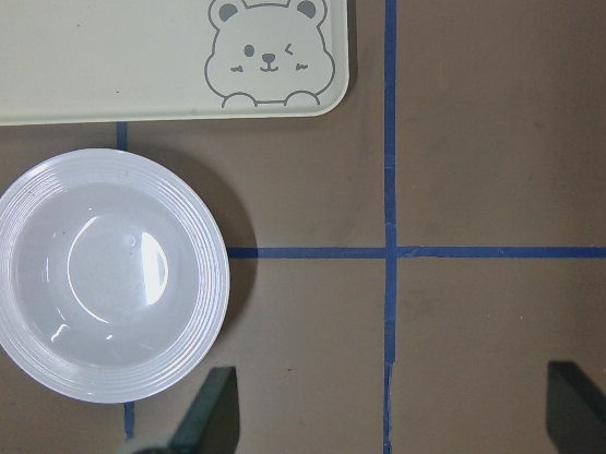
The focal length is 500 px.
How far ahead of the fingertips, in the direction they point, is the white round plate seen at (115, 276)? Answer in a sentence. For the fingertips to be even with the white round plate seen at (115, 276), the arm must advance 30.0 centimeters.
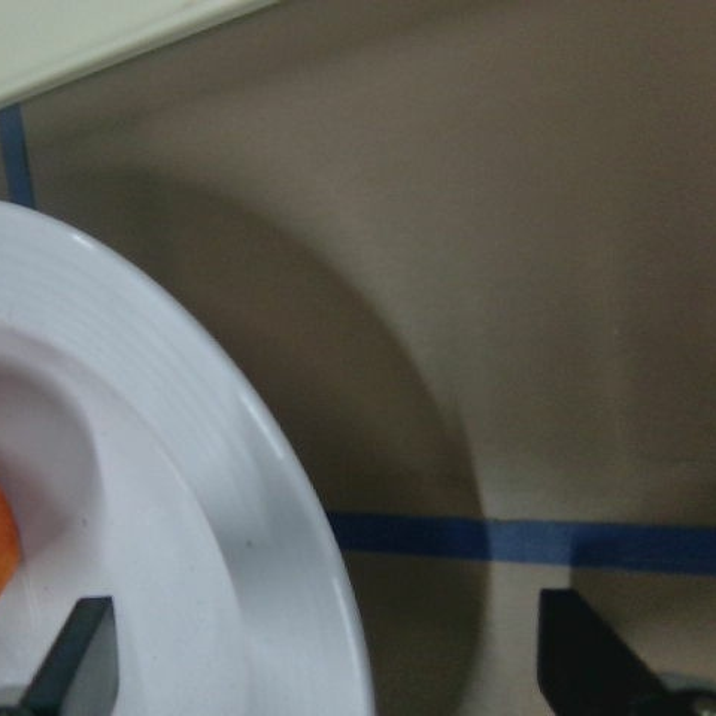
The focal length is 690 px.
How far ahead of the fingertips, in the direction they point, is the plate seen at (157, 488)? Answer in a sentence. For the fingertips to be even with the plate seen at (157, 488), the arm must advance 2.5 centimeters.
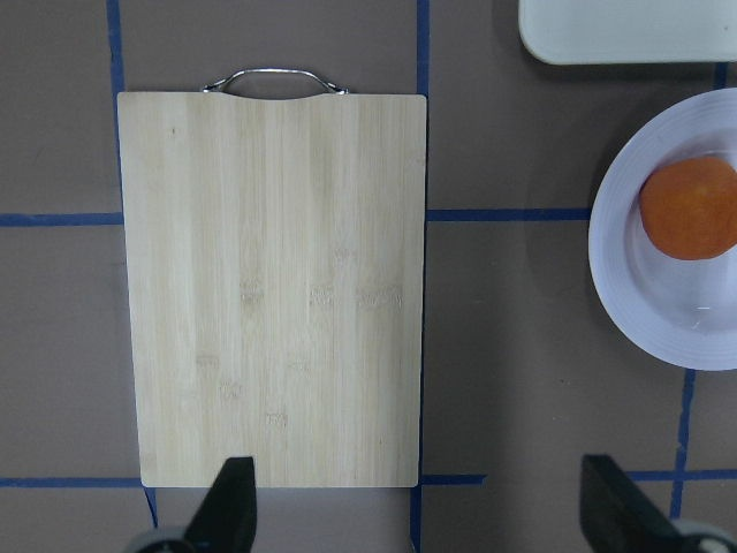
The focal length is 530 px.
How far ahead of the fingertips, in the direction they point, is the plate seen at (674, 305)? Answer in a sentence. For the fingertips to be even with the plate seen at (674, 305), the arm must advance 28.2 centimeters.
